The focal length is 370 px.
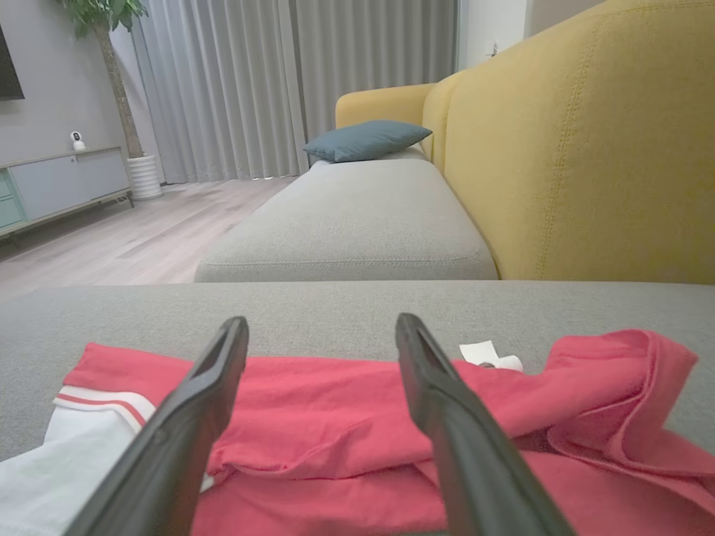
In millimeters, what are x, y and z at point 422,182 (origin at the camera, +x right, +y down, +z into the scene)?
(183, -242, 1101)

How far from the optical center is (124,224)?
2.396 meters

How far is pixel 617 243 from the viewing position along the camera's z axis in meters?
0.516

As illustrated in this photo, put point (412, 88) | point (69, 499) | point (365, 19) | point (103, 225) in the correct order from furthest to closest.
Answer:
point (365, 19), point (412, 88), point (103, 225), point (69, 499)

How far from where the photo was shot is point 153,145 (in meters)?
3.699

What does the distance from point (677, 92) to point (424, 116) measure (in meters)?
2.087

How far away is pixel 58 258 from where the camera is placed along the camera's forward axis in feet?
5.921

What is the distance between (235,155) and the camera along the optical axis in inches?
148.46

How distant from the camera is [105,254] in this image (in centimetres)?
181.9

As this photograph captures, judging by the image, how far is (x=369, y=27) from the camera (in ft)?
10.831

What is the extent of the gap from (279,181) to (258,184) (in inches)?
9.46

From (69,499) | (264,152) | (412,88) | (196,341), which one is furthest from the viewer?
(264,152)

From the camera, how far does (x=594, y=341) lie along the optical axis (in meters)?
0.247

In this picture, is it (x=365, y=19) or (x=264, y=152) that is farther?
(x=264, y=152)

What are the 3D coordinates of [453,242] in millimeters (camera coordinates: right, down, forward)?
(164, -43, 658)

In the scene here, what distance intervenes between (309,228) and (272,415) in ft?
1.747

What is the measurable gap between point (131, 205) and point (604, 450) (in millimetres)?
3527

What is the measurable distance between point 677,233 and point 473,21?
2.651 metres

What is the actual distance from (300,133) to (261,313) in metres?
3.561

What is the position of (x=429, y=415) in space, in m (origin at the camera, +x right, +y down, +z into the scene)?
(0.016, 0.032, 0.080)

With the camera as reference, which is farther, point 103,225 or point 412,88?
point 412,88

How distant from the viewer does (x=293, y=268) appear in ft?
2.089

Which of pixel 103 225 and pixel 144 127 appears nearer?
pixel 103 225
